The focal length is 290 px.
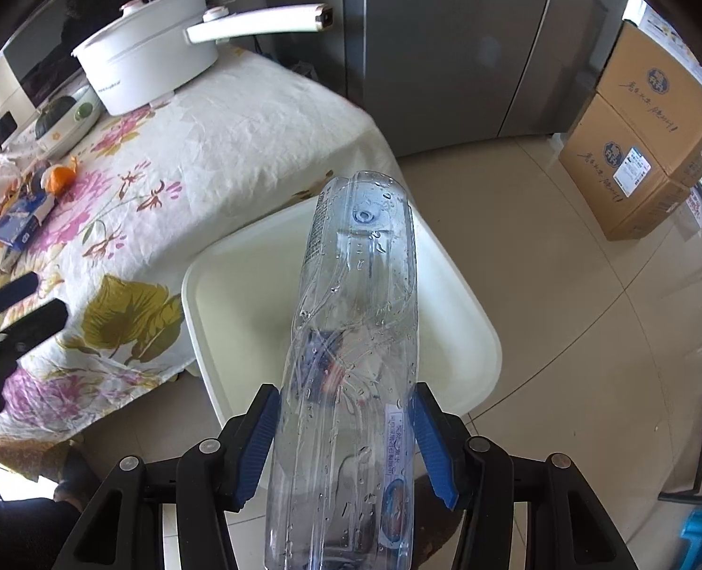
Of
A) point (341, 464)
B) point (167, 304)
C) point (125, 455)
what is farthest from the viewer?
point (125, 455)

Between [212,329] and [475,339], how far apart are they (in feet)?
0.759

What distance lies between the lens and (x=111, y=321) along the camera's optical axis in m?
0.199

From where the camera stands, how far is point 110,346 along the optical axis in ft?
0.704

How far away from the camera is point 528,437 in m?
0.399

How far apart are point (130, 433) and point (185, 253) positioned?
1.528 feet

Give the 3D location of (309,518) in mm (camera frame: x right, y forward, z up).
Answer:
(-13, 68, -72)

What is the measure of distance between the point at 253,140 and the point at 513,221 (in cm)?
57.0

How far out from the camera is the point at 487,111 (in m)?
0.537

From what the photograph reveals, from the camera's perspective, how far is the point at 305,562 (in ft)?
0.188

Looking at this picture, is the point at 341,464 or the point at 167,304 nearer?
the point at 341,464

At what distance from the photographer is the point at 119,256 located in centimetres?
18.5

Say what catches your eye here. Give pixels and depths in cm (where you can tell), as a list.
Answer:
- clear plastic bottle [357, 361]
- bin [230, 305]: 29.8 cm

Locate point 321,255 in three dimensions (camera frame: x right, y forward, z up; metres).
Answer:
(-0.014, 0.140, 0.014)

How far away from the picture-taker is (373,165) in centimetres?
26.2

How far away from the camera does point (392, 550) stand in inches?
2.47

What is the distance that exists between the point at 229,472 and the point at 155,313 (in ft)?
0.826

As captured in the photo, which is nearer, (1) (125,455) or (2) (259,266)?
(2) (259,266)
